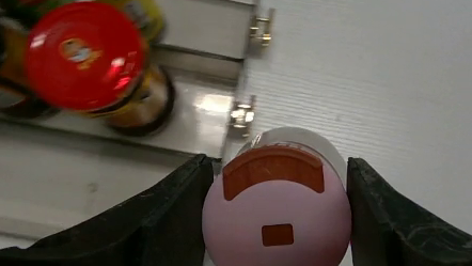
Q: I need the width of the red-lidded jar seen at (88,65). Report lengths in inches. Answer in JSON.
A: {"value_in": 2.5}
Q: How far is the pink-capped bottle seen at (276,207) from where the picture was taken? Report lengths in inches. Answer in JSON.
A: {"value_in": 5.0}
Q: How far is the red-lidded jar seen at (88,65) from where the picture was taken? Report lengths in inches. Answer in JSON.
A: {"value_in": 9.5}
